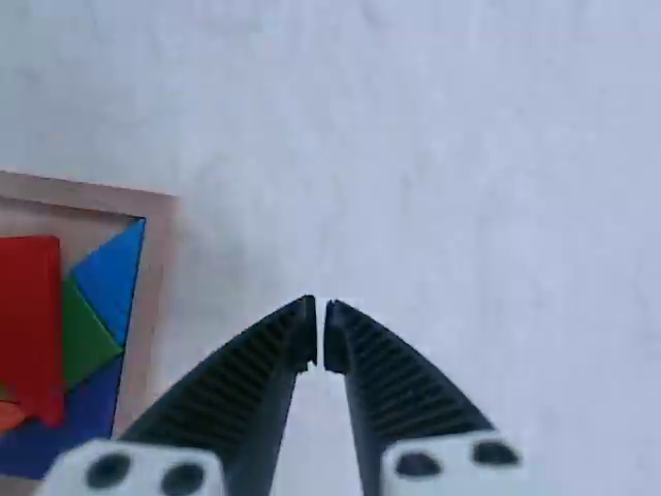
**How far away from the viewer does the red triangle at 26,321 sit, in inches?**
6.5 inches

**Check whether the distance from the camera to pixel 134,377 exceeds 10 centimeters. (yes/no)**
Yes

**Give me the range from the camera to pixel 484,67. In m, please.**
0.186 meters

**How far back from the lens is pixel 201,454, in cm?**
7.6 centimeters

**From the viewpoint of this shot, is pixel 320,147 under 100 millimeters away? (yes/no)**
No

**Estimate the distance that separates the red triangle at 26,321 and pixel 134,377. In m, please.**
0.042 meters

